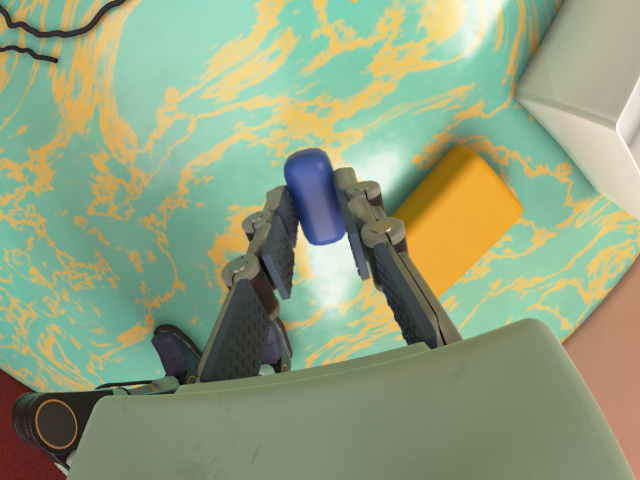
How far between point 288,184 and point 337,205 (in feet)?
0.101

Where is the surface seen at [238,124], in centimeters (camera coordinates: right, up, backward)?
(-12.8, 18.2, -46.6)

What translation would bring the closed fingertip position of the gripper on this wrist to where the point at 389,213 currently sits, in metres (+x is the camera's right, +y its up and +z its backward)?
(0.127, 0.032, -0.387)

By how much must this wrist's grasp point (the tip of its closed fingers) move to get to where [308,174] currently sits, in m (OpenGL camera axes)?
(-0.004, 0.020, 0.001)

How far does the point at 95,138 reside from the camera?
0.454 meters

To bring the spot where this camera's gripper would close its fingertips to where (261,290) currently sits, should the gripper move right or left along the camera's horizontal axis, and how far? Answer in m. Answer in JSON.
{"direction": "left", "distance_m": 0.020}

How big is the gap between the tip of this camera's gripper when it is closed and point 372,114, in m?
0.356

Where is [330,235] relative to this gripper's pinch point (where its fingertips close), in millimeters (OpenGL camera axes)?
(9, -13, -19)

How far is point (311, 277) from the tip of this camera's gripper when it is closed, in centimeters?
46.5

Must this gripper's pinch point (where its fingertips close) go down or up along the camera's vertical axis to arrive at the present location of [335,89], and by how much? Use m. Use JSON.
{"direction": "up", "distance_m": 0.212}

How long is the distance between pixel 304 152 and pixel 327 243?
0.057 m

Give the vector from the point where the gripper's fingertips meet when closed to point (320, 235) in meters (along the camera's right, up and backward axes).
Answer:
(0.003, -0.013, -0.019)

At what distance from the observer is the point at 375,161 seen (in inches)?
19.90

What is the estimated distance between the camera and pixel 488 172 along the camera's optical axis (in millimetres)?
425

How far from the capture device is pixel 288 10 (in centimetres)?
37.6

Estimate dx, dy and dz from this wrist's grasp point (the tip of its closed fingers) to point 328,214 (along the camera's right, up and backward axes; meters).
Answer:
(0.007, -0.001, -0.012)

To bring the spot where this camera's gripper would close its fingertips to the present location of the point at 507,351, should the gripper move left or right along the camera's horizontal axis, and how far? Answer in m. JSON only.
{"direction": "right", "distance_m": 0.030}

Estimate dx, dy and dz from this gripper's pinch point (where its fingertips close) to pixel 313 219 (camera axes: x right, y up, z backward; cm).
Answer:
(-0.1, -0.4, -1.3)

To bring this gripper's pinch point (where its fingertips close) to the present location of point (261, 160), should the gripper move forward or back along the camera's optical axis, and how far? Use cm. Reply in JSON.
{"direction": "forward", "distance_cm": 32.9}

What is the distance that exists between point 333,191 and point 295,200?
22 millimetres
